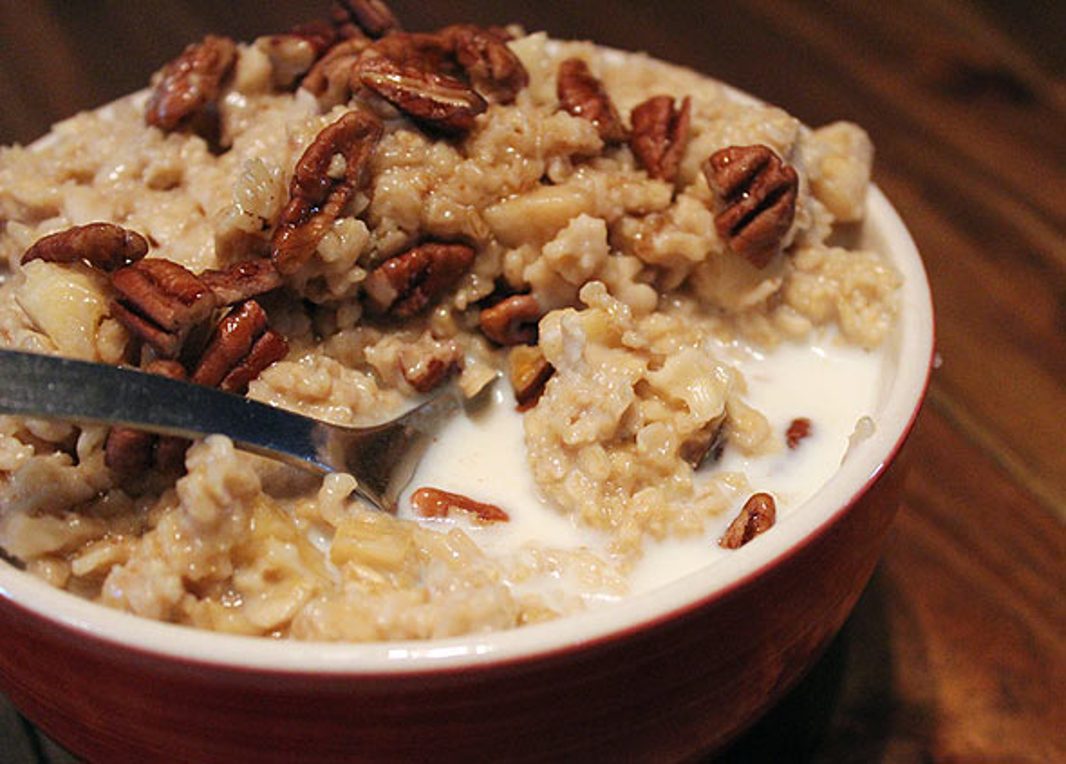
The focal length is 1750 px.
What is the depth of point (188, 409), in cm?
24.0
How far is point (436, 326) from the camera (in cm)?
28.3
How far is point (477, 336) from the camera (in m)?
0.287
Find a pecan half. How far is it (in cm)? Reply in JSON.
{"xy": [324, 186], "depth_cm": 26.7}
